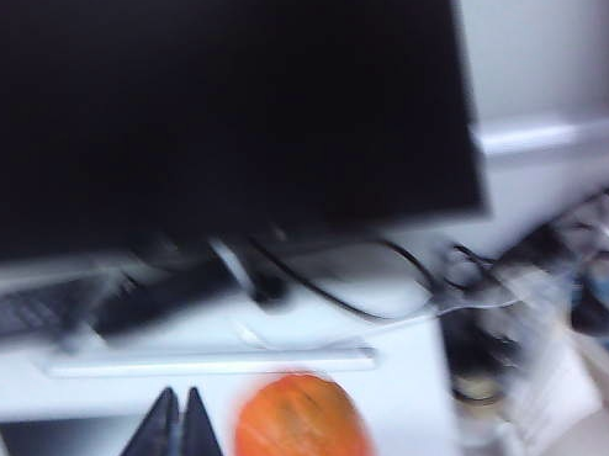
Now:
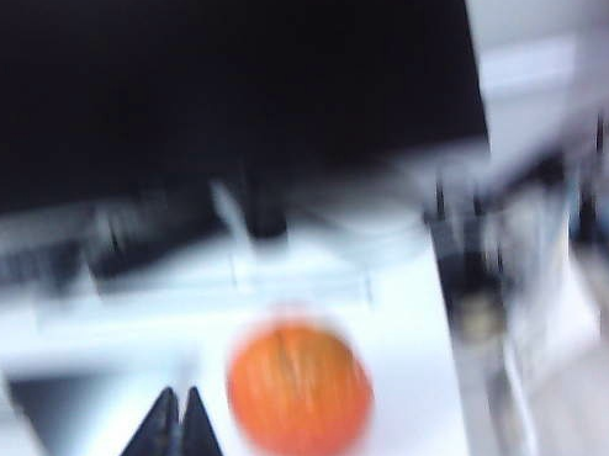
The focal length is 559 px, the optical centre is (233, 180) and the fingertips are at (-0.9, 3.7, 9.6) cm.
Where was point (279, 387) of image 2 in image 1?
[284, 437]
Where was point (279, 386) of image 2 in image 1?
[284, 436]
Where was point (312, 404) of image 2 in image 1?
out of view
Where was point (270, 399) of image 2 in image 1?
[275, 449]
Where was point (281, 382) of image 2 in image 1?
[286, 433]
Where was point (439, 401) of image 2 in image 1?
out of view
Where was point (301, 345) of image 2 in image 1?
[305, 399]
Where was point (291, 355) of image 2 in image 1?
[295, 408]
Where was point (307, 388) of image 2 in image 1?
[313, 441]
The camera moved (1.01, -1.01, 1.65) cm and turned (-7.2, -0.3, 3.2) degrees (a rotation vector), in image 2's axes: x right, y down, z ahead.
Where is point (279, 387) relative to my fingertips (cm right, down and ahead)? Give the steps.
Match in image 1: (284, 437)
Lens distortion: small
With the camera's turn undone = (284, 437) rotated by (7.2, 0.3, -3.2) degrees = (296, 353)
Parallax in y = 353 - 387 = -34 px
Pixels from centre = 353 - 180 = 173 px
Depth = (focal length * move down - pixels from centre * move ahead) / parallax = (559 * (-1.01) - 173 * 1.65) / (-34) = (-564.59 - 285.45) / (-34) = -850.04 / (-34) = 25.0 cm
Right of the camera = (x - centre x) * depth / focal length = (279 - 233) * 25.0 / 559 = 2.1 cm
Down from the camera = (y - centre y) * depth / focal length = (387 - 180) * 25.0 / 559 = 9.3 cm
Offset = (right, down, depth) - fingertips = (2.1, 9.3, 25.0) - (-0.9, 3.7, 9.6) = (3.0, 5.6, 15.4) cm
Between the fingers? no
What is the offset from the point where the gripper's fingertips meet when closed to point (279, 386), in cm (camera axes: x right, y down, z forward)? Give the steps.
Match in image 1: (284, 436)
Lens distortion: small
With the camera's turn undone = (284, 436) rotated by (7.2, 0.3, -3.2) degrees = (296, 352)
Parallax in y = 352 - 386 = -34 px
Pixels from centre = 352 - 180 = 172 px
Depth = (focal length * move down - pixels from centre * move ahead) / parallax = (559 * (-1.01) - 172 * 1.65) / (-34) = (-564.59 - 283.8) / (-34) = -848.39 / (-34) = 25.0 cm
Right of the camera = (x - centre x) * depth / focal length = (279 - 233) * 25.0 / 559 = 2.1 cm
Down from the camera = (y - centre y) * depth / focal length = (386 - 180) * 25.0 / 559 = 9.2 cm
Offset = (right, down, depth) - fingertips = (2.1, 9.2, 25.0) - (-0.9, 3.7, 9.6) = (3.0, 5.5, 15.4) cm
Between the fingers? no
